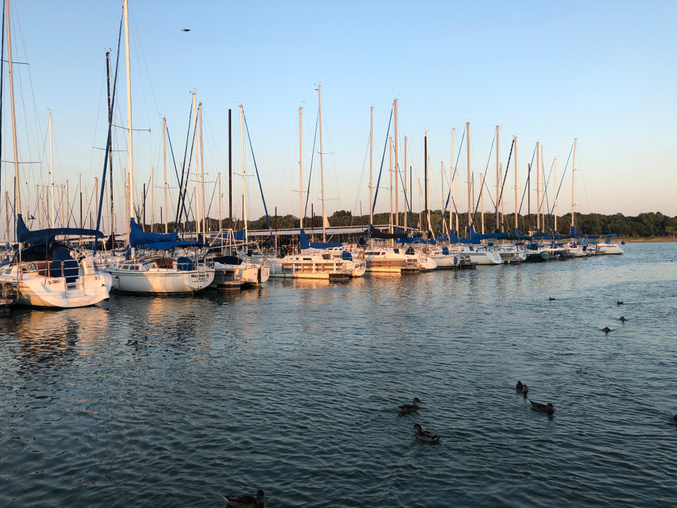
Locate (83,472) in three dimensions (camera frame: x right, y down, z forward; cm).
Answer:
(-503, 431, 995)

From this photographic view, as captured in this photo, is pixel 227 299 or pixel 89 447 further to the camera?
pixel 227 299

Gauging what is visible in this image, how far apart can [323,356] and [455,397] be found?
20.2ft

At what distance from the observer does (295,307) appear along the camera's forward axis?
106ft

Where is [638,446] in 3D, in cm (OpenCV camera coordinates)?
(654, 420, 1098)

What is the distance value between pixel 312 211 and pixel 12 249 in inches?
1298

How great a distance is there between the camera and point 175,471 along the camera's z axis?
994 cm

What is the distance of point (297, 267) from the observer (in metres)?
51.3

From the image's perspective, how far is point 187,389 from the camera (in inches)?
593

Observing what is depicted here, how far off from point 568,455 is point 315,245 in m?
43.9

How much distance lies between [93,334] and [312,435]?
1590cm

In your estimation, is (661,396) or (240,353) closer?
(661,396)

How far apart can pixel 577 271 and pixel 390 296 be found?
104 feet

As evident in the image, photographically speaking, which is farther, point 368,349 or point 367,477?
point 368,349

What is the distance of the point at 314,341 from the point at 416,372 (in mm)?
6251

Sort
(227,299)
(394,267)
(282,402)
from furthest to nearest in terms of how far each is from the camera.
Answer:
(394,267) > (227,299) > (282,402)

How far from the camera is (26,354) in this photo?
1938cm

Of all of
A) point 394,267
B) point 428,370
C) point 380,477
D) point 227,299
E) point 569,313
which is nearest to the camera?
point 380,477

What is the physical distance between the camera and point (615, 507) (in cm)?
871

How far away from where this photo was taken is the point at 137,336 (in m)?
22.9

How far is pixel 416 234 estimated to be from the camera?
6906 cm

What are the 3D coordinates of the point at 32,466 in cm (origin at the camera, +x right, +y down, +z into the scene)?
(-621, 430, 1021)

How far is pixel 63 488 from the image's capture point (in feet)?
30.7
